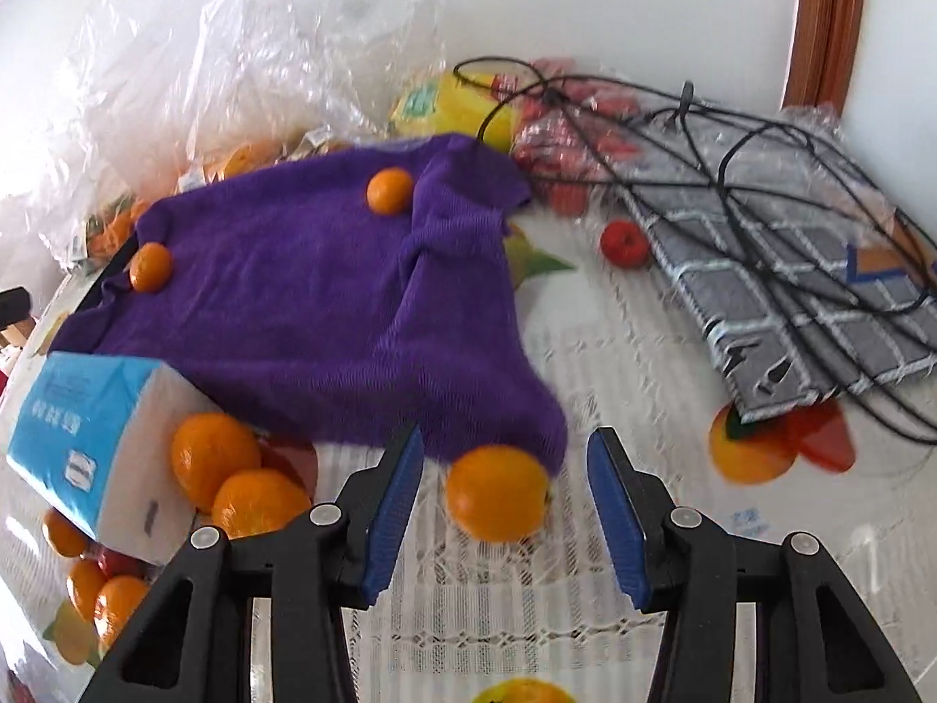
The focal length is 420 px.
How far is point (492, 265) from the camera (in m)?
0.187
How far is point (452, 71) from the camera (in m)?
0.317
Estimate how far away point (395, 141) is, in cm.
27.8
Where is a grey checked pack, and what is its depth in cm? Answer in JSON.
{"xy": [801, 276], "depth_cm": 18.4}
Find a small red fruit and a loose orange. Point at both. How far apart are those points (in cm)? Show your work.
Small red fruit: at (623, 243), depth ≈ 21.5 cm
Loose orange: at (497, 501), depth ≈ 12.1 cm
Offset in the image plane ≈ 11.9 cm
Depth offset = 21.5 − 12.1 = 9.4 cm
Distance = √(offset in the image plane² + depth offset²) = √(11.9² + 9.4²) = 15.2 cm
